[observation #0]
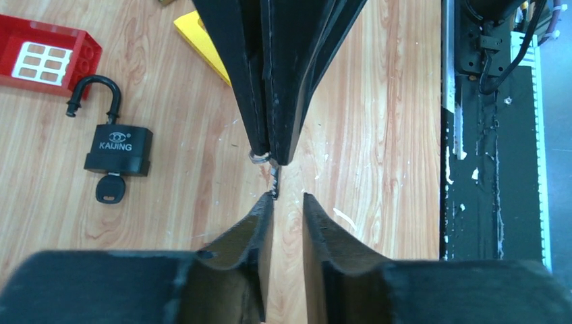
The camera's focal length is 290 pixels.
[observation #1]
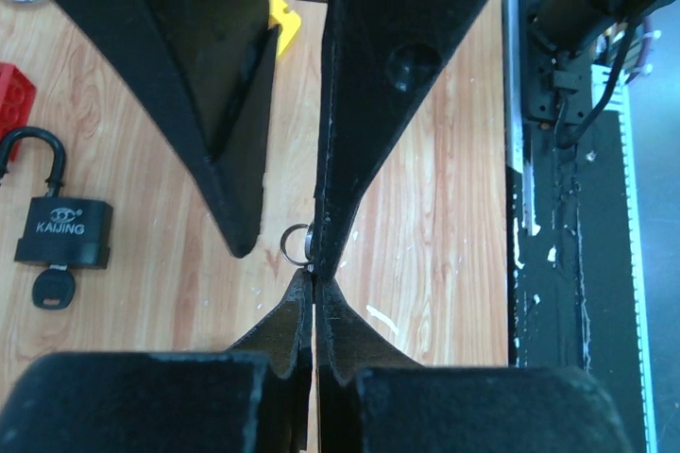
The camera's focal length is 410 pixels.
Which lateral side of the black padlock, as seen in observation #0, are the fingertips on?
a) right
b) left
a)
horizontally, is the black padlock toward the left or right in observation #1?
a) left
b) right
a)
